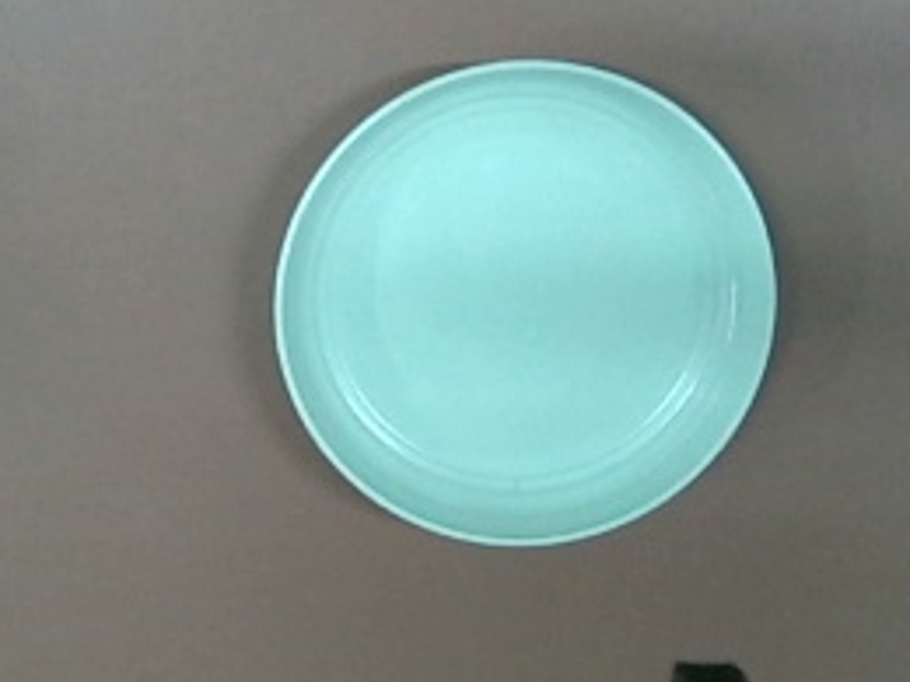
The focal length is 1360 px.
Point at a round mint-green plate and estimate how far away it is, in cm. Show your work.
Position in the image: (530, 257)
Opposite edges: (350, 479), (701, 127)
Size in the image = sqrt((701 - 350)^2 + (479 - 127)^2) = 497 px
Real size: about 19.9 cm
Distance from the camera = focal length * real size / size in the image = 1360 * 19.9 / 497 = 54.5 cm
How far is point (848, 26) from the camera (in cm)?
54.5
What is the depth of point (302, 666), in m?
0.59
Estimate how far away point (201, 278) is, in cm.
56.0
